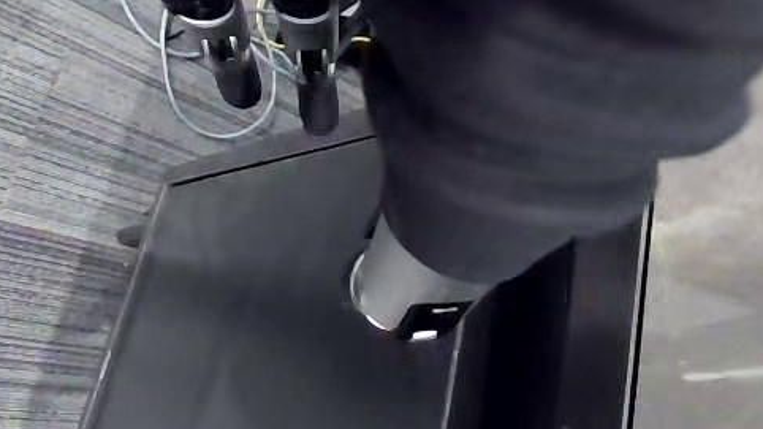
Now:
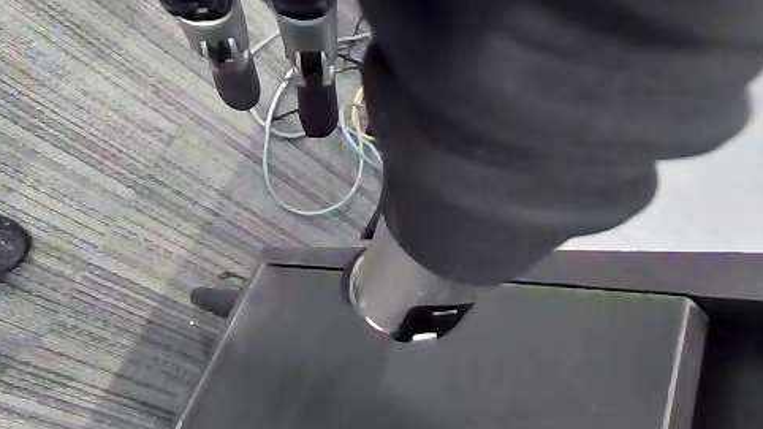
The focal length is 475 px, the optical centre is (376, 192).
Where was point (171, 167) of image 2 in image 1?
[63, 106]
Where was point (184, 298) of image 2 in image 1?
[111, 240]
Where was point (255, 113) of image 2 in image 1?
[145, 33]
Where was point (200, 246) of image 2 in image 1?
[115, 185]
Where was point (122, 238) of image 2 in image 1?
[26, 189]
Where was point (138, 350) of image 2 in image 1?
[74, 299]
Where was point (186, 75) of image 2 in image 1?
[55, 1]
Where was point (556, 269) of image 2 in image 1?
hidden
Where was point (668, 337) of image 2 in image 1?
hidden
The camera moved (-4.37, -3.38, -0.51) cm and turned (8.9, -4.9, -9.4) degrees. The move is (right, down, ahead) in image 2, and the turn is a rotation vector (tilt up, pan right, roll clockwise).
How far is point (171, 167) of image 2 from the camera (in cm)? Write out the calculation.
In image 1: (63, 106)
Lens distortion: small
With the camera's turn undone = (63, 106) rotated by (-8.9, 4.9, 9.4) degrees = (135, 140)
Parallax in x = 135 - 171 = -36 px
Pixels from centre = 135 - 376 = -241 px
Depth = (focal length · move right - pixels from centre · move ahead) / parallax = (475 · (-4.37) - (-241) · (-0.51)) / (-36) = (-2075.75 - 122.91) / (-36) = -2198.66 / (-36) = 61.1 cm
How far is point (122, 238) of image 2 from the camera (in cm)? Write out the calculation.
In image 1: (26, 189)
Lens distortion: small
With the camera's turn undone = (26, 189) rotated by (-8.9, 4.9, 9.4) degrees = (83, 210)
Parallax in x = 83 - 122 = -39 px
Pixels from centre = 83 - 376 = -293 px
Depth = (focal length · move right - pixels from centre · move ahead) / parallax = (475 · (-4.37) - (-293) · (-0.51)) / (-39) = (-2075.75 - 149.43) / (-39) = -2225.18 / (-39) = 57.1 cm
